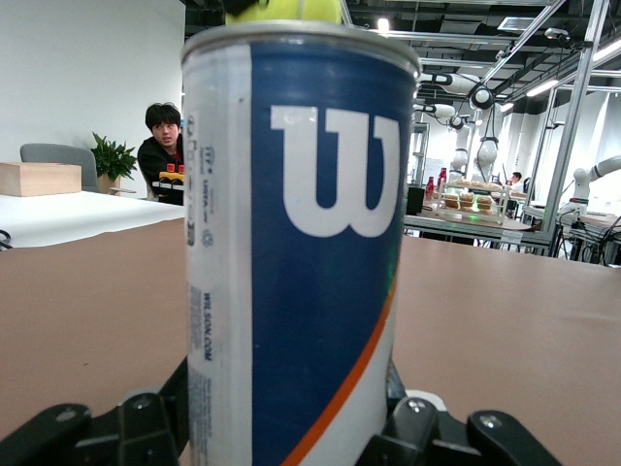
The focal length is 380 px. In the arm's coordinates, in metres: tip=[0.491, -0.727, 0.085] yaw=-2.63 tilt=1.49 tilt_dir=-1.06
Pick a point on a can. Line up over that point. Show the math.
Can: at (300, 243)
Spot straight below the gripper: below the picture
Error right in the picture ≈ 0.000 m
Error up in the picture ≈ -0.073 m (as if seen from straight overhead; perspective puts the point's pixel above the landing spot)
Picture right, in the arm's axes = (cos(yaw), sin(yaw)) = (cos(-2.63), sin(-2.63)) = (-0.872, -0.490)
Picture up, in the arm's axes = (-sin(yaw), cos(yaw)) = (0.490, -0.872)
Move = error right × picture right + error up × picture up = 0.000 × (-0.872, -0.490) + (-0.073) × (0.490, -0.872) = (-0.036, 0.064) m
Target = tip + move = (0.491, -0.727) + (-0.036, 0.064) = (0.455, -0.663) m
Distance to move = √((-0.036)² + 0.064²) = 0.073 m
Lined up before the move (within 0.02 m)? 0.073 ≥ 0.02, so no
